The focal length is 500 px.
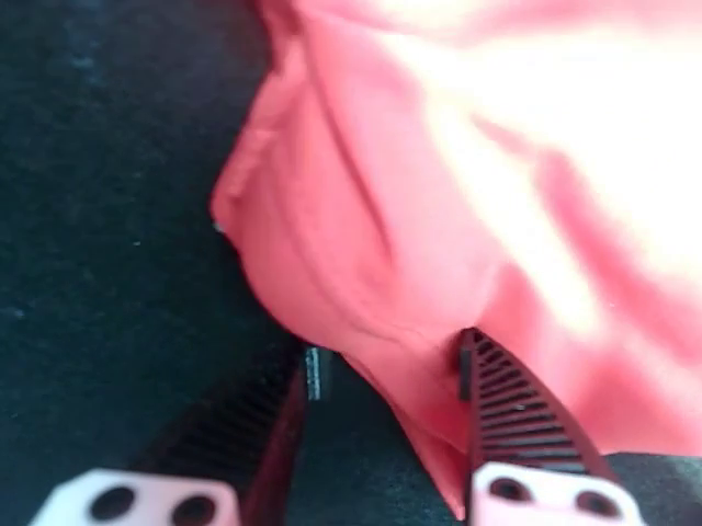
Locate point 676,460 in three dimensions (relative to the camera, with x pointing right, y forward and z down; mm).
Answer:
(99, 148, 61)

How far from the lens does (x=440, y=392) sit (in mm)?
133

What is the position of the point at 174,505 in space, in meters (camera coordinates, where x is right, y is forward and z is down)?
(-0.024, 0.071, 0.036)

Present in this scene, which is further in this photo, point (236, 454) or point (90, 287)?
point (90, 287)

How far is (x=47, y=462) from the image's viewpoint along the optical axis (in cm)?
16.2

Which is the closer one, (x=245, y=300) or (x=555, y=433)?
(x=555, y=433)

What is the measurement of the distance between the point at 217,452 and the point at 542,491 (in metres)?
0.052

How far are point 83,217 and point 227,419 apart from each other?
0.203ft

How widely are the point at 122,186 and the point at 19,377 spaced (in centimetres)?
7.3

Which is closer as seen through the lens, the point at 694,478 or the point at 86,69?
the point at 86,69

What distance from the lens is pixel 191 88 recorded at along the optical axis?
4.09 inches

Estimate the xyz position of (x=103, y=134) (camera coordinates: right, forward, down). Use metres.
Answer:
(-0.053, 0.109, -0.026)

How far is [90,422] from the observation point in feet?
0.495

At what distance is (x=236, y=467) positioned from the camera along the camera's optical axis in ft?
0.272

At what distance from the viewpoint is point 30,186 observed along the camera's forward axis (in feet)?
0.381

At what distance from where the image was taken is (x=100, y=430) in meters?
0.152

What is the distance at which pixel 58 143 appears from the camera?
0.363 ft

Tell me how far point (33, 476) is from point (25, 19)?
144 mm

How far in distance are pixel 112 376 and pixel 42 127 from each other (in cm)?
7.0

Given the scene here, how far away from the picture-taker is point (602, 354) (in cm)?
13.6
